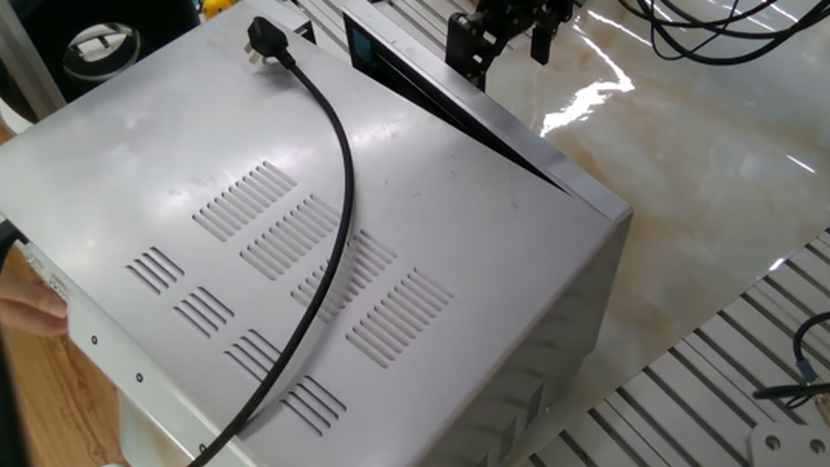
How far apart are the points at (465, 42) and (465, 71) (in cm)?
3.3
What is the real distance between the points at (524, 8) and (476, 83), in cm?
8.5
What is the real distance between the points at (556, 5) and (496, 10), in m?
0.113
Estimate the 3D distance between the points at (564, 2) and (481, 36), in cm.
9.5
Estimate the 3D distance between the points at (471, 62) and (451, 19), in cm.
4.4
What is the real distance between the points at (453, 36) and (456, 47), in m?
0.010
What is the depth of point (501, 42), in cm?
67.3
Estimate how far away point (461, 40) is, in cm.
65.0
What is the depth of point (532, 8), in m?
0.673
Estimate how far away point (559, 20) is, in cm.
73.4
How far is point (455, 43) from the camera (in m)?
0.660
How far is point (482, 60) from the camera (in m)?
0.679
